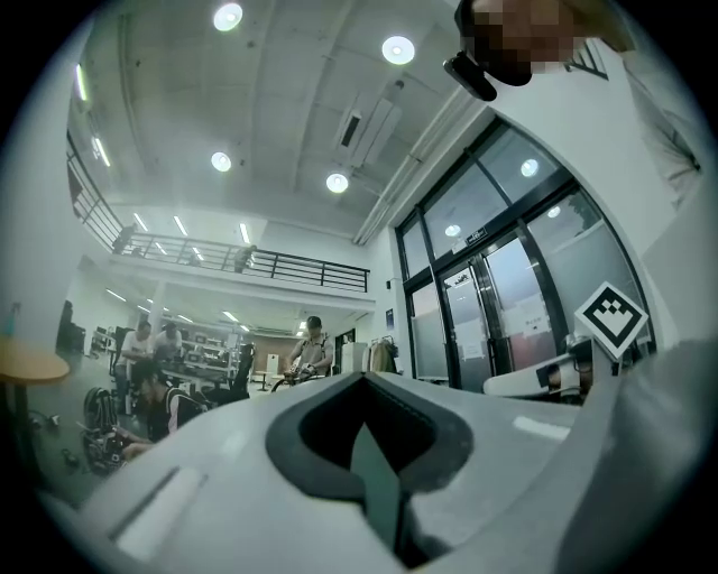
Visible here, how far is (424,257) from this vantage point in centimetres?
331.9

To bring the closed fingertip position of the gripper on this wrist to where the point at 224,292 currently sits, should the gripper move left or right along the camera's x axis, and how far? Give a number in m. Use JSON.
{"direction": "left", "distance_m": 2.879}

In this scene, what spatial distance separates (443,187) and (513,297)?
250.7cm

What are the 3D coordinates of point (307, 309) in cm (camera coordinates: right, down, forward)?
(-131.5, 56.3, 414.2)

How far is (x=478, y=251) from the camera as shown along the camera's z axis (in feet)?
6.957

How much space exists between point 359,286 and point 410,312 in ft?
5.506

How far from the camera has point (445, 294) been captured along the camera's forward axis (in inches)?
102.78

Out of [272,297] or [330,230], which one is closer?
[272,297]

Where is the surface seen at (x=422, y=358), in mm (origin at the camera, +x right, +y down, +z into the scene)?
(1175, 1325, 2921)

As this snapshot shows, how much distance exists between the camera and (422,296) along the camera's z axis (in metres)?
3.194

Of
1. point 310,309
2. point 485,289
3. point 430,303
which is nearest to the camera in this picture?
point 485,289

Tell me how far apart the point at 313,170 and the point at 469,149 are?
148.51 inches

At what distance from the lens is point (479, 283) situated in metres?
2.063

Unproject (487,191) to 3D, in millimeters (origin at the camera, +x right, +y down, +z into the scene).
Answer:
(1968, -1498, 2016)

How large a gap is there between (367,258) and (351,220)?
1.392m

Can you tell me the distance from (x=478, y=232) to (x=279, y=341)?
23.571ft

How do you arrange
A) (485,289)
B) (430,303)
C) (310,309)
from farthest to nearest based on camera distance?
(310,309), (430,303), (485,289)

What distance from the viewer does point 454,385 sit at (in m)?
2.073

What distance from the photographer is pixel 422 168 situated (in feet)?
9.664

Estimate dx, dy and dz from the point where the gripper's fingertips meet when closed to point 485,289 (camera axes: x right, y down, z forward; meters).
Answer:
(1.683, -0.028, 1.857)

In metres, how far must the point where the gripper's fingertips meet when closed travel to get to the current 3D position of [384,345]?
3.133

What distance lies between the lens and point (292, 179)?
4085 millimetres

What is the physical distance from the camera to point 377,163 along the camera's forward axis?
12.148 feet

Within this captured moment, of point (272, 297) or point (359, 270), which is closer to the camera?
point (272, 297)

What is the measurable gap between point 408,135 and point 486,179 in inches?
90.28

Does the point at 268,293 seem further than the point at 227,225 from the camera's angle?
No

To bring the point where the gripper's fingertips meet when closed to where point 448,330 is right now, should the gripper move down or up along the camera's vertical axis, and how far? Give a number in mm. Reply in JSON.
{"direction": "down", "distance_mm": 613}
